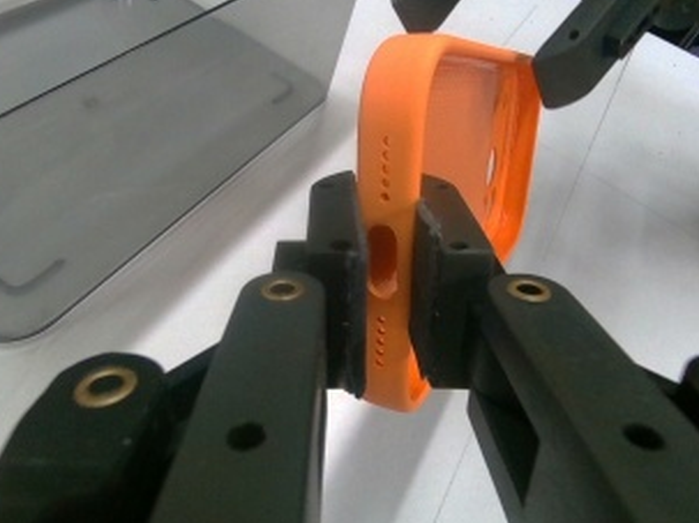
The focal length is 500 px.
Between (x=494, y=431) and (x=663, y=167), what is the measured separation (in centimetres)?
35.3

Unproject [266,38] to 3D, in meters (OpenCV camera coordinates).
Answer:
(-0.033, -0.088, 0.197)

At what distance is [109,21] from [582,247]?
0.305 m

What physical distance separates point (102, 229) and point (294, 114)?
0.430 feet

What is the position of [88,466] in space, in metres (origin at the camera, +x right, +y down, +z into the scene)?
(-0.026, 0.021, 0.050)

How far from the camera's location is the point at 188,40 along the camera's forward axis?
15.5cm

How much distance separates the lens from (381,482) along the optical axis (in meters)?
0.186

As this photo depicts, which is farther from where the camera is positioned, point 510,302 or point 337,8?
point 337,8

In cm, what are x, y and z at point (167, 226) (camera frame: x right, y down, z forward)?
(-8.1, -1.5, 22.2)

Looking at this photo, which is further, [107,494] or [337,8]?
[337,8]

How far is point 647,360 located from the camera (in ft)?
0.827

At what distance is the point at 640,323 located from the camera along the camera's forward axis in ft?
0.870

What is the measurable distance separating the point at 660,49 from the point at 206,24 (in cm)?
46.4

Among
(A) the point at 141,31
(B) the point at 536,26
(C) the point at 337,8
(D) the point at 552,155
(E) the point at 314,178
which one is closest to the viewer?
(C) the point at 337,8

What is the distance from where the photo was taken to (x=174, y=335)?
0.197 metres

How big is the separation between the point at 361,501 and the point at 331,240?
0.129m

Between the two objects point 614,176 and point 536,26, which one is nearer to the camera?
point 614,176

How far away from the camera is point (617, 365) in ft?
0.206

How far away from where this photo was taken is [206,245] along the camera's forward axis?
0.224m

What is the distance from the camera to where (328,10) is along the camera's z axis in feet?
0.759

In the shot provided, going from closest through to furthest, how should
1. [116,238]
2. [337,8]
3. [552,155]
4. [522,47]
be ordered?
[116,238], [337,8], [552,155], [522,47]

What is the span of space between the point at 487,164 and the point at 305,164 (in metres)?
0.105

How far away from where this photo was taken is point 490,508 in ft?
0.626
